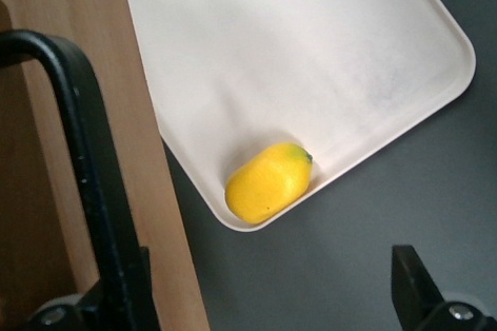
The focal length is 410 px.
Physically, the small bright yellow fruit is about 8.0 cm in length.
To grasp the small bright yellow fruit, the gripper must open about 4.7 cm.
